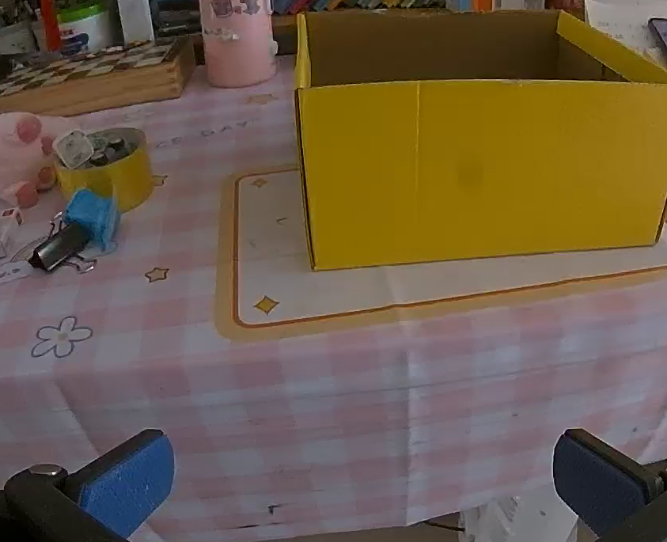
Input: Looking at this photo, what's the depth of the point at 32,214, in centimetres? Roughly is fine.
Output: 46 cm
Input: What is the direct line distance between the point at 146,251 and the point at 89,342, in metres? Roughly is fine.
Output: 0.09 m
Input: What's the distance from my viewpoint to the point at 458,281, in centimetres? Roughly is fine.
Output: 35 cm
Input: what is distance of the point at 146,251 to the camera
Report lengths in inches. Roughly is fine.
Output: 16 in
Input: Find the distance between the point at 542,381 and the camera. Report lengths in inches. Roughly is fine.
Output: 13 in
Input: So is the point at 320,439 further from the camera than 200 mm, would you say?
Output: yes
